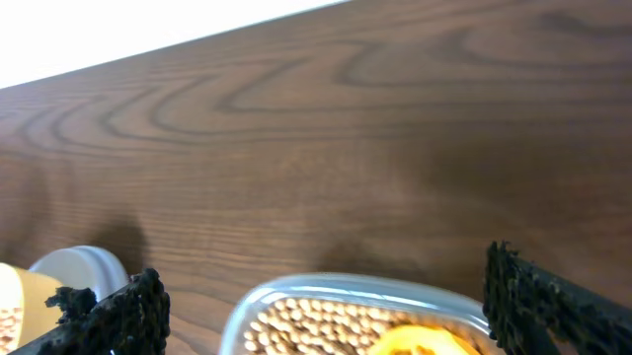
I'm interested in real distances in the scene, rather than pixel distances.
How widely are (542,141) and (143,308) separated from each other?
253 mm

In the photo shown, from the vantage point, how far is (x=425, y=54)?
27.7cm

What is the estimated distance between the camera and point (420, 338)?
0.530ft

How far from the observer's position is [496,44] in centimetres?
25.6

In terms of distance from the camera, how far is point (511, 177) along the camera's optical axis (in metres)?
0.22

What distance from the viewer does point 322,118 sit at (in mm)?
295

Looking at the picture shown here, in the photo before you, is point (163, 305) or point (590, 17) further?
point (590, 17)

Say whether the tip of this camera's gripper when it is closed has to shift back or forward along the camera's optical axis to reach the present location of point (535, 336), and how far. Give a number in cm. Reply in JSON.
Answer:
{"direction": "back", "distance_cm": 2.1}

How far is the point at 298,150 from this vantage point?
11.58 inches

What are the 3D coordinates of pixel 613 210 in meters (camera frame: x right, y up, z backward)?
(0.183, -0.021, -0.194)

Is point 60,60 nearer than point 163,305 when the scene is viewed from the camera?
No

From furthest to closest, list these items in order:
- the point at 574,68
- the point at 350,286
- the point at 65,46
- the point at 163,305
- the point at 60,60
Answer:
the point at 60,60 → the point at 65,46 → the point at 574,68 → the point at 350,286 → the point at 163,305

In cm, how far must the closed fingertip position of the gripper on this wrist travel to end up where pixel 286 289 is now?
9.5

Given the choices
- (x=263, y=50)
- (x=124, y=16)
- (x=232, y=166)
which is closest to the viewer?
(x=232, y=166)

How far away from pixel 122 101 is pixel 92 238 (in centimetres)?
18.2

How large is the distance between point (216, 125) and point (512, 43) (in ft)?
0.92

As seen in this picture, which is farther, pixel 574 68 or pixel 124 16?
pixel 124 16

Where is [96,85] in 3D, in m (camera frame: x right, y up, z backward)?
(-0.314, 0.131, -0.460)

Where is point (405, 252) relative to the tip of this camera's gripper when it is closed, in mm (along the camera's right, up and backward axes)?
(67, -21, -136)

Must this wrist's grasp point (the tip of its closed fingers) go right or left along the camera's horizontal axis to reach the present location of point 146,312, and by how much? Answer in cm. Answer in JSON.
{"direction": "left", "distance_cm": 4.4}

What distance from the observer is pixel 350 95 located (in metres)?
0.29

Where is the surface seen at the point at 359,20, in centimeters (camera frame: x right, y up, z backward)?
(4.7, 15.5, -31.7)

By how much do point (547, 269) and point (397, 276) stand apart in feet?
0.30

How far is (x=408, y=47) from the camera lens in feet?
0.94

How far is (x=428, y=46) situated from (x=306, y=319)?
0.24m

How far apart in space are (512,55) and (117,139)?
43.3 cm

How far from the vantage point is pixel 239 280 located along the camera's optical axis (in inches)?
10.75
